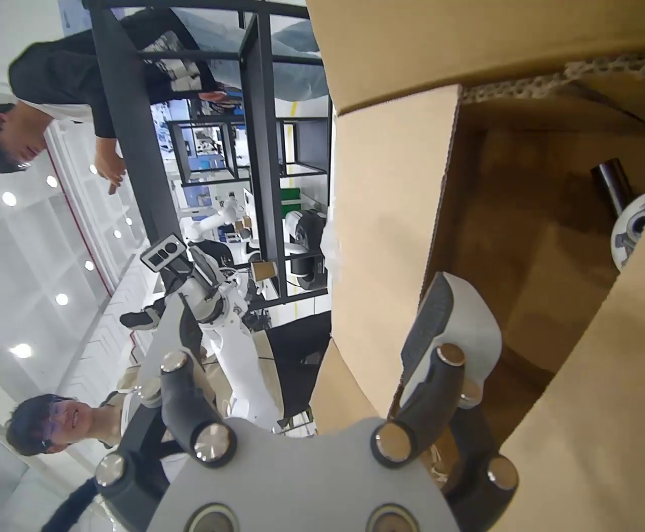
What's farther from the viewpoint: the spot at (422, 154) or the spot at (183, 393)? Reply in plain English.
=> The spot at (422, 154) lies farther out.
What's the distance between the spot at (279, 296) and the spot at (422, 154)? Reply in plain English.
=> About 771 millimetres apart.
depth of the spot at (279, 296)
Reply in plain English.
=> Around 851 millimetres.
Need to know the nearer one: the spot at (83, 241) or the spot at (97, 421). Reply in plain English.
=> I'd say the spot at (97, 421).
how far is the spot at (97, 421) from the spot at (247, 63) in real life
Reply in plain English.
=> My estimate is 1276 millimetres.
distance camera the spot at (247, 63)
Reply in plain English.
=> Estimated at 695 millimetres.
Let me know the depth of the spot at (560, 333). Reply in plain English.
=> The spot at (560, 333) sits about 194 millimetres away.
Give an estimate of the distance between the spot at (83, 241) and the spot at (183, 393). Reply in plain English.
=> About 5719 millimetres, straight-line.
